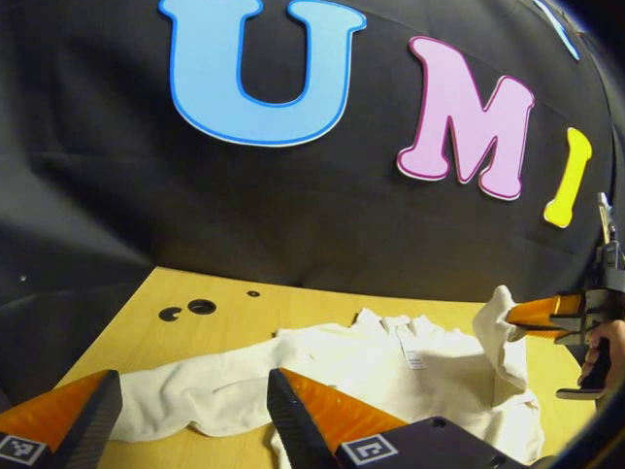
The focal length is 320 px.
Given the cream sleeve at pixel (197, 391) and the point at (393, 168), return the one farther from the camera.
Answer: point at (393, 168)
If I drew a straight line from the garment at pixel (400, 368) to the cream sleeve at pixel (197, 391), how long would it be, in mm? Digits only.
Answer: 344
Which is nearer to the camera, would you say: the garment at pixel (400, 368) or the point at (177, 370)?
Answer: point at (177, 370)
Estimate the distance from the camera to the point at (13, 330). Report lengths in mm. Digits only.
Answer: 396
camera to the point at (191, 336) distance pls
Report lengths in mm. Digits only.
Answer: 470
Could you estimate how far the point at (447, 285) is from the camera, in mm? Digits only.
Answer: 736
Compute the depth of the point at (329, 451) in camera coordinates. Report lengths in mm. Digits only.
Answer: 79
